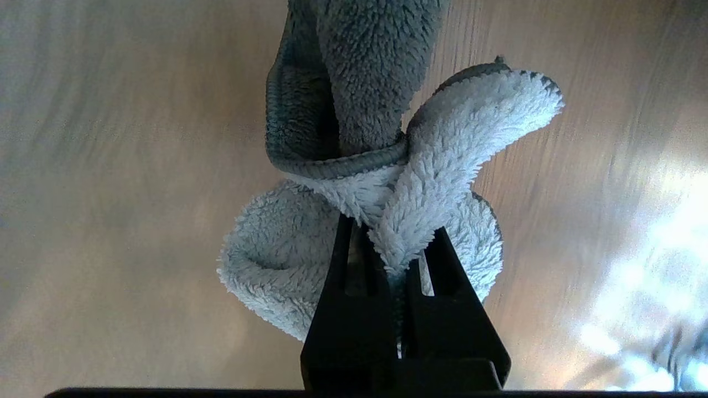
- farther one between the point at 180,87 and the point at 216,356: the point at 216,356
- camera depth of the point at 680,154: 49.7 cm
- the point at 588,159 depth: 41.7 cm
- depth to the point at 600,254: 51.5 cm
